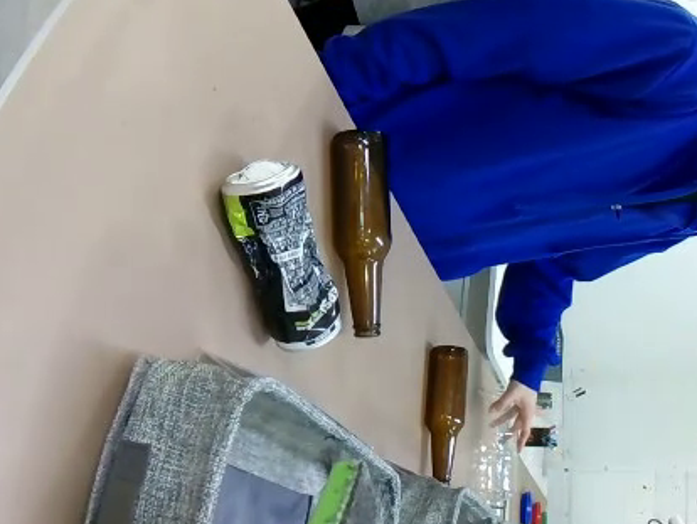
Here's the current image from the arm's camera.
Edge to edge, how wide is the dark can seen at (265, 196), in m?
Close to 0.054 metres.
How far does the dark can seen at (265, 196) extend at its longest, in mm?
My estimate is 138 millimetres.
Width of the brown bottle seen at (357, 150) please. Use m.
roughly 0.051 metres
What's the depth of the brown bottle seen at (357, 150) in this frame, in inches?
I'd say 21.2 inches.
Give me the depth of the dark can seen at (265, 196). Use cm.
It's 38.2 centimetres away.
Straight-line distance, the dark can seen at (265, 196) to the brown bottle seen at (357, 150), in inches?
roughly 7.0 inches
